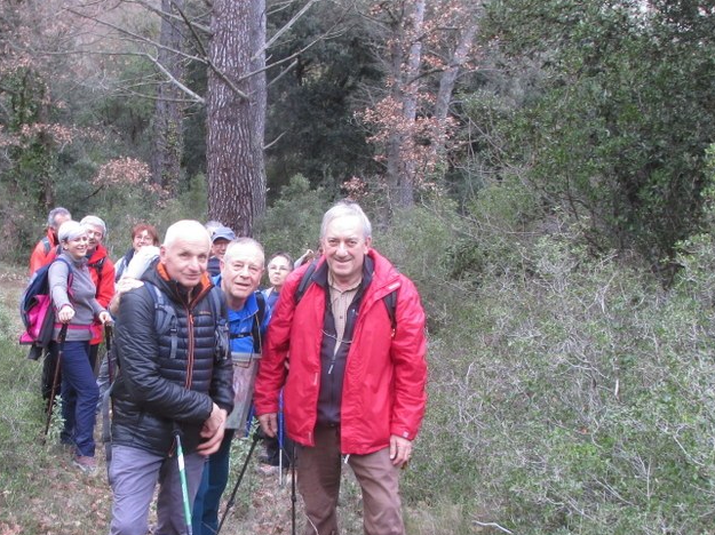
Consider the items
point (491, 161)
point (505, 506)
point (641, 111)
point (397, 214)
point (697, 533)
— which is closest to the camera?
point (697, 533)

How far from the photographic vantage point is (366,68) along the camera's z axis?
23.8 meters

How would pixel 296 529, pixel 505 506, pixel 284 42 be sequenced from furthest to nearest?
pixel 284 42 → pixel 296 529 → pixel 505 506

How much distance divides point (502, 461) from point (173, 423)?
179 centimetres

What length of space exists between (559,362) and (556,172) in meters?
3.32

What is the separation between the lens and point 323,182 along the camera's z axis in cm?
2369

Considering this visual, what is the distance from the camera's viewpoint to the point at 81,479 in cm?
626

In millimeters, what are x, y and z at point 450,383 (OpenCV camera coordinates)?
(712, 899, 6793)

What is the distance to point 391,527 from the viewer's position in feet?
13.9

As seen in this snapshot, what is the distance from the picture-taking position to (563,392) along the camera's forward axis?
5.12 meters

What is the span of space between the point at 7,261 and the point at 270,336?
14572mm

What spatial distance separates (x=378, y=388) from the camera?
419cm

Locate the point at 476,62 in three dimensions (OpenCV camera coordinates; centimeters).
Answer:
(250, -434, 1903)

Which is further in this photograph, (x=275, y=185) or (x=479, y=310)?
(x=275, y=185)

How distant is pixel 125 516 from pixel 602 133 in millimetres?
5272

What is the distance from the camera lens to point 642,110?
7282mm

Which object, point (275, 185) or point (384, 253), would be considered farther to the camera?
point (275, 185)

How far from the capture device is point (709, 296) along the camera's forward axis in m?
5.27

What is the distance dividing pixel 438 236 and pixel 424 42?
9.66 metres

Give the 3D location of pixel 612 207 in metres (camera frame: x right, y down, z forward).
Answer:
(2.19, -0.51, 7.74)

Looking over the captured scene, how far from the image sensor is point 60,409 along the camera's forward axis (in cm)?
666

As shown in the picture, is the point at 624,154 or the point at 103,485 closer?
the point at 103,485

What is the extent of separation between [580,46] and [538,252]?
208cm
